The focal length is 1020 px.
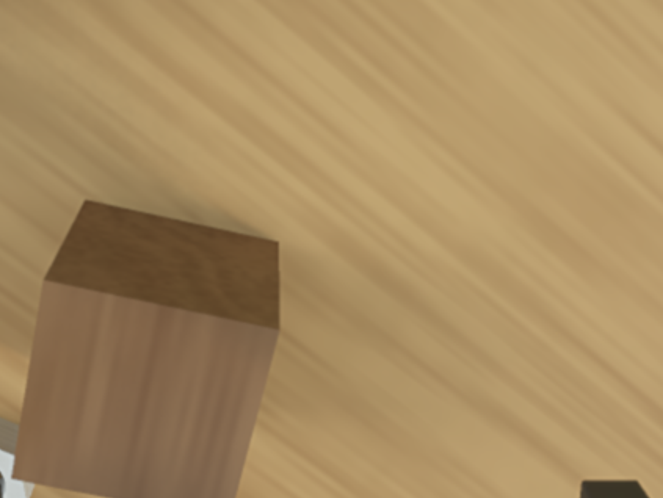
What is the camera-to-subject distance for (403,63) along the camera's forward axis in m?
0.18

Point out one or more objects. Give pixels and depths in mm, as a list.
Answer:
- block (149,360): 158 mm

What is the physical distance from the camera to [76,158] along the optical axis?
0.599ft

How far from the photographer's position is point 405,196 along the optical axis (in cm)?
18.9

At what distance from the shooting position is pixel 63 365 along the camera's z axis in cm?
15.7

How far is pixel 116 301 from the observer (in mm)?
153

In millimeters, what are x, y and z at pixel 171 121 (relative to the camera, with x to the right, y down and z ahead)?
(-29, -23, 181)

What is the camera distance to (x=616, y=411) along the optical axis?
0.21 meters

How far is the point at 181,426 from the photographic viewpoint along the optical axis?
0.533ft

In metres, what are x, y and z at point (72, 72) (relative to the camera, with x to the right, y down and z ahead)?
(-0.045, -0.031, 0.177)

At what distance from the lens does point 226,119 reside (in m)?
0.18
